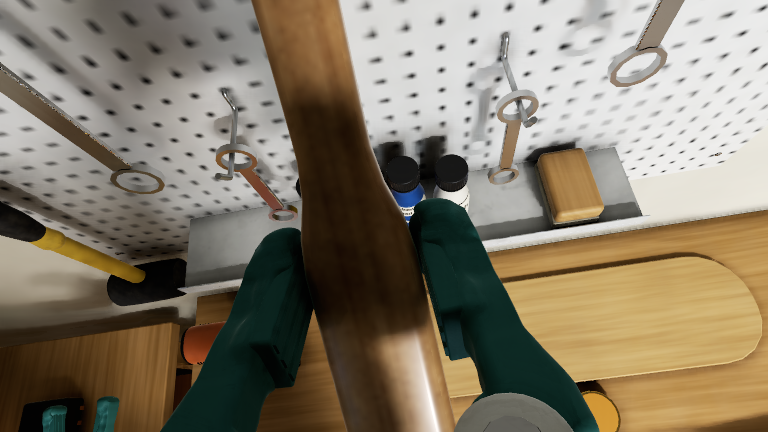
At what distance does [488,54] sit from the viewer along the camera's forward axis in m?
0.339

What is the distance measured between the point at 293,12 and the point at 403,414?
0.104 metres

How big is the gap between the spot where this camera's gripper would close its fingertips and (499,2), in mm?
251

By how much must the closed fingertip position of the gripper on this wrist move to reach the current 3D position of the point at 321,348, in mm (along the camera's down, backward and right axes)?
(264, -736, -123)

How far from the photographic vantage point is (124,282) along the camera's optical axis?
1.927ft

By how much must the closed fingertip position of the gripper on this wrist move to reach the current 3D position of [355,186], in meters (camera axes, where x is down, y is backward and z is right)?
(-0.016, 0.021, -0.001)

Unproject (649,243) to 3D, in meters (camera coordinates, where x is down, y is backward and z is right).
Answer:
(0.056, -0.846, 0.540)

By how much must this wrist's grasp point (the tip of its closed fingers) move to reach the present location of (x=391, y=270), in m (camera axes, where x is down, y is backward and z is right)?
(0.005, 0.018, 0.007)

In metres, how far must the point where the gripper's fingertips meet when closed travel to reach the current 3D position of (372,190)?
0.026

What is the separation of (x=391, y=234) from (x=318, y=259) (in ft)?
0.065

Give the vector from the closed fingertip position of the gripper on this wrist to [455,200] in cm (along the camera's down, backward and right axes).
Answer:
(-2.5, -30.3, 7.9)

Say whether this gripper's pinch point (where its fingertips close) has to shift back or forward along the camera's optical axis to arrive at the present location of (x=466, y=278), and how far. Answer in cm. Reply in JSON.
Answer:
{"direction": "back", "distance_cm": 3.2}

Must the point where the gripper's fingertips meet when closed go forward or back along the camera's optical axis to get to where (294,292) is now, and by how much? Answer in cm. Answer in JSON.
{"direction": "back", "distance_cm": 1.9}

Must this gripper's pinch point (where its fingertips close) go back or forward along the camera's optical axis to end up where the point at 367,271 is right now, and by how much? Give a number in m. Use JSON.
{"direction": "back", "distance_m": 0.018}

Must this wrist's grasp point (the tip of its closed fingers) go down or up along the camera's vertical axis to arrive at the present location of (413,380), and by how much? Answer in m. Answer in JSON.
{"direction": "down", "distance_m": 0.034}

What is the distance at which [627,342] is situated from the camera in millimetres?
770

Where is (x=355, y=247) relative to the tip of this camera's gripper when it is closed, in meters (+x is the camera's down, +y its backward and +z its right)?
(-0.001, 0.019, -0.002)

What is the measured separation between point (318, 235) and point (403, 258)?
0.022 m

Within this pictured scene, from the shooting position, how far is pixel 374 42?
1.032ft

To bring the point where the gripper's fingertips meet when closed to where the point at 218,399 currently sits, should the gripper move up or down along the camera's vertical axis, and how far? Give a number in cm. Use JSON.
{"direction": "down", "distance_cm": 2.6}
